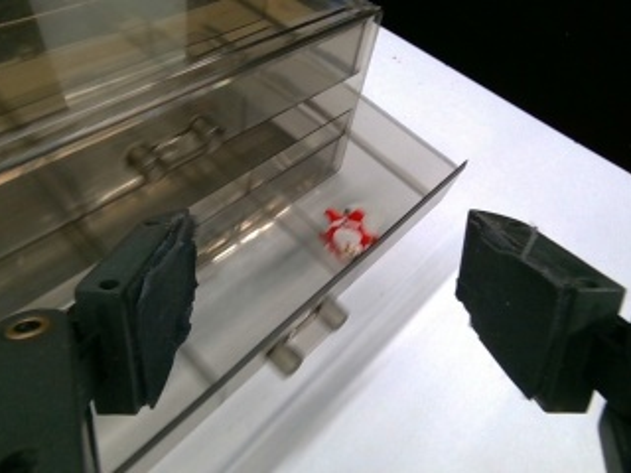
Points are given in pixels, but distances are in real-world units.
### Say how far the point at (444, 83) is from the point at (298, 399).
288 mm

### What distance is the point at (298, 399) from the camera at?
183 mm

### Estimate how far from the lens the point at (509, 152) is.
315 mm

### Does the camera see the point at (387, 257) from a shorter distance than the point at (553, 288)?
nope

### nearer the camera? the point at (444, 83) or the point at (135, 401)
the point at (135, 401)

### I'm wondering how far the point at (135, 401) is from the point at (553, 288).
75 mm

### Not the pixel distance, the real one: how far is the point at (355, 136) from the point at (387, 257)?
68 mm

